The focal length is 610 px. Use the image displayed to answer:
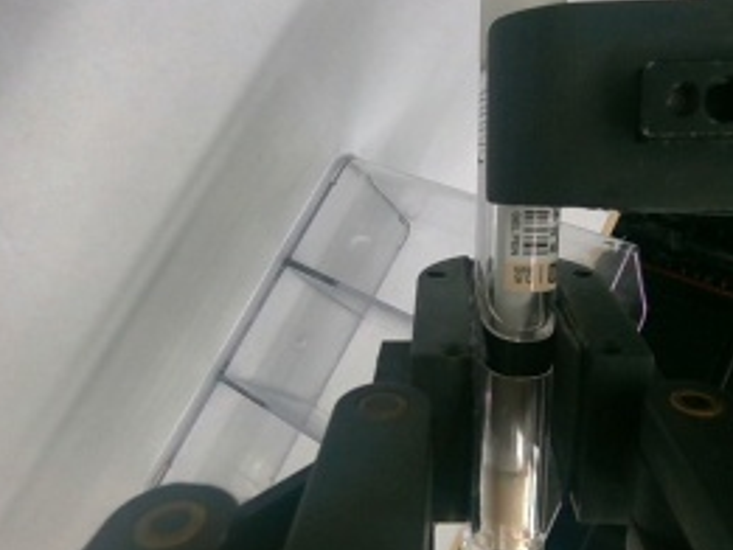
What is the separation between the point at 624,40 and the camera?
0.208ft

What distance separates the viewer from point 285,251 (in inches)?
7.92

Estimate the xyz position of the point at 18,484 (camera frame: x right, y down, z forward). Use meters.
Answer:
(-0.083, 0.051, 0.160)

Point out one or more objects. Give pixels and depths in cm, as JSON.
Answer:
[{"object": "pen", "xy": [518, 237], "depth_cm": 8.5}, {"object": "organizer", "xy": [321, 307], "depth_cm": 22.4}]

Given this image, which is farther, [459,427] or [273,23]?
[273,23]

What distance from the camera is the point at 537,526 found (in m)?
0.094

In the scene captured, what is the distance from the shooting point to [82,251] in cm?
15.1

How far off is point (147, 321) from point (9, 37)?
0.074 meters

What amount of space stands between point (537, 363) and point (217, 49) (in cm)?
11.8

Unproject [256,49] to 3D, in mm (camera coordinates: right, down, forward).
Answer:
(-28, -60, 167)

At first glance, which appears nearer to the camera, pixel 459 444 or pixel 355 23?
pixel 459 444

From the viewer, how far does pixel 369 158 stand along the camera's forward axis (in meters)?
0.217

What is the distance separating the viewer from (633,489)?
0.243ft

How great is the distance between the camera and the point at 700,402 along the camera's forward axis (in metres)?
0.068

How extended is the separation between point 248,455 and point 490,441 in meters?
0.148

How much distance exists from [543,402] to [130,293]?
0.380 feet

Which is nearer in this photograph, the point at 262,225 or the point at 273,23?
the point at 273,23

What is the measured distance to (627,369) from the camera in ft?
0.240
